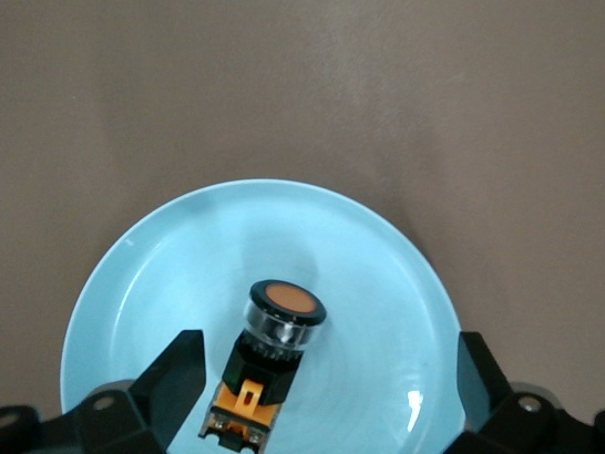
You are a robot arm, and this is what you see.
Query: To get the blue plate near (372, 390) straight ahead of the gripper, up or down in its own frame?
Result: down
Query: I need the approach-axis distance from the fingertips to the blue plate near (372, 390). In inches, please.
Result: 1.7 in
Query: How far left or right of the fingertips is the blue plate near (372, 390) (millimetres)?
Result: 17 mm right
